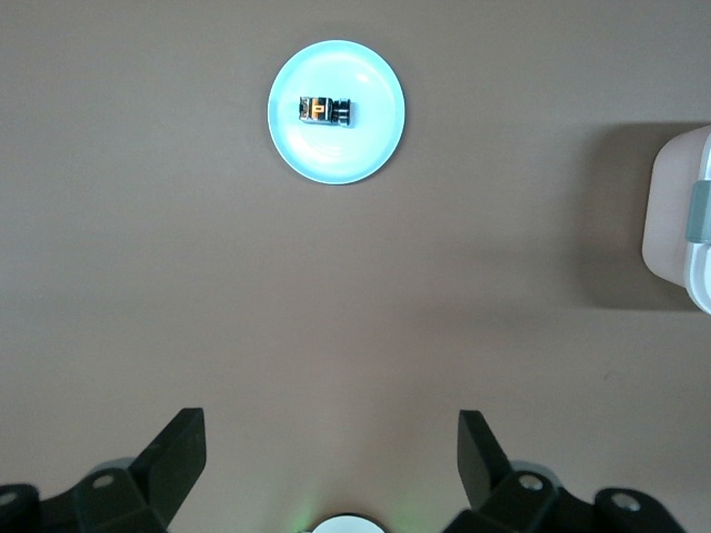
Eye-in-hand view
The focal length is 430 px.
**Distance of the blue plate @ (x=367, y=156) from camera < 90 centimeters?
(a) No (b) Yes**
(b) Yes

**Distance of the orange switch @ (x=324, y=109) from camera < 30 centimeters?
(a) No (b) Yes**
(a) No

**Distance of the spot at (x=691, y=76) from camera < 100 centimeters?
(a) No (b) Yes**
(b) Yes

